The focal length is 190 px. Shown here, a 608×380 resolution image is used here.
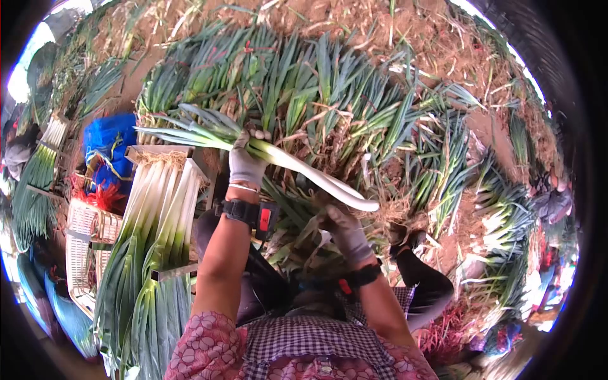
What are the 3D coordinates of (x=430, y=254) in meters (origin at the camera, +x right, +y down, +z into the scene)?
(0.675, 0.349, 0.718)

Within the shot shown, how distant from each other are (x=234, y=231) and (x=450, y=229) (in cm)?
104.4

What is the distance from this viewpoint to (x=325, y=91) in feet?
2.579

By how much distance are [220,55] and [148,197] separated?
0.788m

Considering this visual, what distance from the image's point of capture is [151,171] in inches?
20.41

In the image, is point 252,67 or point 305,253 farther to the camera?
point 252,67

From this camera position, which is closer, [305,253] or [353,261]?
[353,261]

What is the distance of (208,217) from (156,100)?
0.753 meters

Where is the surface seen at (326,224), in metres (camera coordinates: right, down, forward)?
(0.075, 0.088, 0.399)

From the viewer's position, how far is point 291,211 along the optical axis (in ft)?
2.188

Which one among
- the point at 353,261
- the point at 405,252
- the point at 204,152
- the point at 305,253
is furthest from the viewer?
the point at 204,152

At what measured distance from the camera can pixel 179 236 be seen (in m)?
0.481

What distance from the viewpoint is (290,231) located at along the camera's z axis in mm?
627

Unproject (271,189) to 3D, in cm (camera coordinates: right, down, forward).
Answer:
(-7.4, 2.6, 71.3)

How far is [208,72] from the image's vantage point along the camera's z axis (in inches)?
31.42

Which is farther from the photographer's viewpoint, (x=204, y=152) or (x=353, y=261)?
(x=204, y=152)

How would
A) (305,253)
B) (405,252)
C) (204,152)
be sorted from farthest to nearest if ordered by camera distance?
1. (204,152)
2. (405,252)
3. (305,253)

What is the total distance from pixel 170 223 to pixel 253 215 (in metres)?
0.285

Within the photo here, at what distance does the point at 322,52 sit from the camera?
32.20 inches

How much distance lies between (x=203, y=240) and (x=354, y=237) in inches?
12.10

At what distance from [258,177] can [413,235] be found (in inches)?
28.71

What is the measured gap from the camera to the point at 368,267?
339mm

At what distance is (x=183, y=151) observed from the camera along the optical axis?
534 millimetres
